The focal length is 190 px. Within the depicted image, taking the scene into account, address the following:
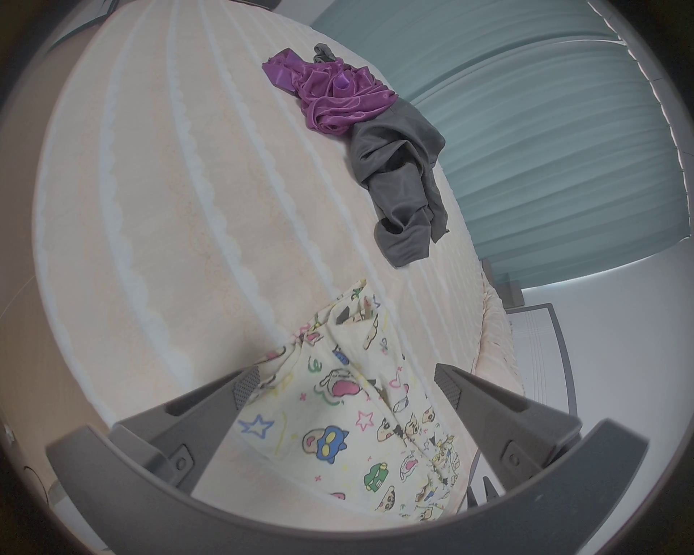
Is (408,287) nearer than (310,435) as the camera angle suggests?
No

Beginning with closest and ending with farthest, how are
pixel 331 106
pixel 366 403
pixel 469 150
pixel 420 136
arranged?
pixel 366 403, pixel 331 106, pixel 420 136, pixel 469 150

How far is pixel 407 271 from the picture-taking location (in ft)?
1.068

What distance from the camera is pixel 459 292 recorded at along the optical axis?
551 millimetres

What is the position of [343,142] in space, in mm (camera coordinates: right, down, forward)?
(-4, -238, 287)

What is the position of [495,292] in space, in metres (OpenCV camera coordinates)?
(0.851, 0.086, 0.889)

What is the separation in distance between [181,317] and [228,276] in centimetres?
4.6

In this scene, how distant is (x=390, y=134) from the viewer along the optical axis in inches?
9.46

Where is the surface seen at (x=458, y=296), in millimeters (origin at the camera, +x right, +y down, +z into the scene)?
(356, 58, 535)

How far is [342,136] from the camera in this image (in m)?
0.292

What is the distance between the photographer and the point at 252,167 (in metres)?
0.163

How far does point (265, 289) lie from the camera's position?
15.3 centimetres

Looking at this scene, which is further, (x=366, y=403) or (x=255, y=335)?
(x=366, y=403)

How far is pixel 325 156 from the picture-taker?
246 mm

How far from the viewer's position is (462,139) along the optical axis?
1.011 meters

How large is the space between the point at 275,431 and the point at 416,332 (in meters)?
0.262

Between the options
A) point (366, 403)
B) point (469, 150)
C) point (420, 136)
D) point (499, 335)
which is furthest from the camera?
point (469, 150)

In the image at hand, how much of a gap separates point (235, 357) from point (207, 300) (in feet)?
0.156

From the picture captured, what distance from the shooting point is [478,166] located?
104.5cm

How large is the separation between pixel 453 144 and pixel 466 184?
31.3cm

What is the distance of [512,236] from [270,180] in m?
1.698

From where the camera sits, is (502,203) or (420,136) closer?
(420,136)

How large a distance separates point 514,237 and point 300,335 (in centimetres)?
170.9
